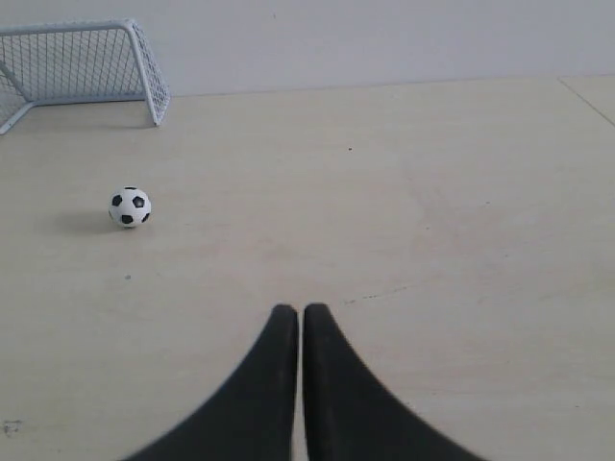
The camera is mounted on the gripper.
Operator: Roughly how far is the ball located at (x=130, y=207) from the goal located at (x=82, y=62) in the actual scene? [centimetres] Digits only.
Robot: 32
Operator: Ignore everything else; how wide is the ball located at (x=130, y=207)? [centimetres] Digits only.
Robot: 3
Operator: For this image, determine the depth of the goal located at (x=82, y=62). [centimetres] Digits only.
Robot: 62
